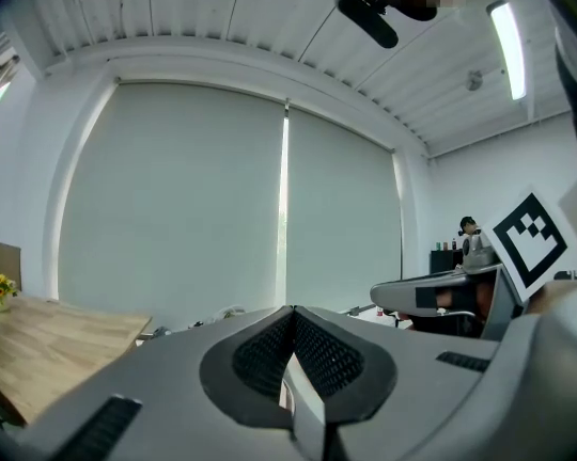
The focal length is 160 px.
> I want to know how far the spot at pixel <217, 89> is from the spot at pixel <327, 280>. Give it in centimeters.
205.2
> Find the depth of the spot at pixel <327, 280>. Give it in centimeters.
138.8
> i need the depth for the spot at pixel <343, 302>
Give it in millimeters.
1446
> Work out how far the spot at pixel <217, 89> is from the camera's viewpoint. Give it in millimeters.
1130
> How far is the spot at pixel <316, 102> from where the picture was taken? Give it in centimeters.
141.8
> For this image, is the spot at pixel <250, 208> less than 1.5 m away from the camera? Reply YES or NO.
YES
